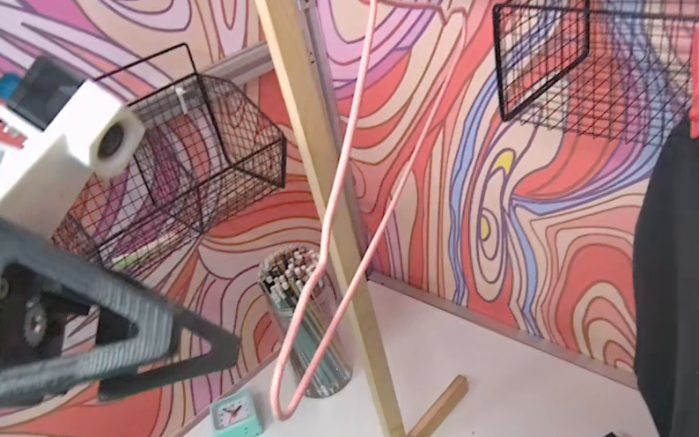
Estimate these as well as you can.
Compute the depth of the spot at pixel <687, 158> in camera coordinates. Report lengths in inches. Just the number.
13.4

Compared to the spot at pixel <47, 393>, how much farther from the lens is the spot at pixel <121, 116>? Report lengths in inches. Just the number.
2.7

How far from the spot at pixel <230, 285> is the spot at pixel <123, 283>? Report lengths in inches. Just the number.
26.9

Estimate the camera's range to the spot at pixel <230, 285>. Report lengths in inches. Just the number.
35.7

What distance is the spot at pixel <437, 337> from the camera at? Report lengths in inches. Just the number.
33.9

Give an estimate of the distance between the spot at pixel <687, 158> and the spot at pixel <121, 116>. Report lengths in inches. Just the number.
12.1

